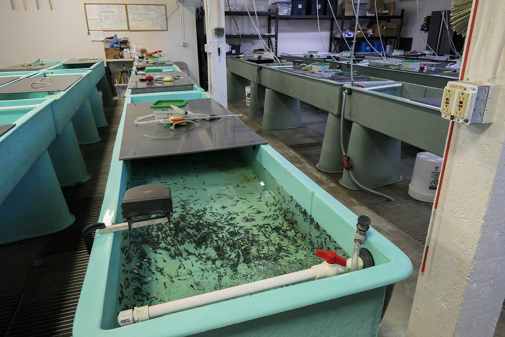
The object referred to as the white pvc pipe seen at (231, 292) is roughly 2ft long.
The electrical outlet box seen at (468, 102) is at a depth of 5ft.
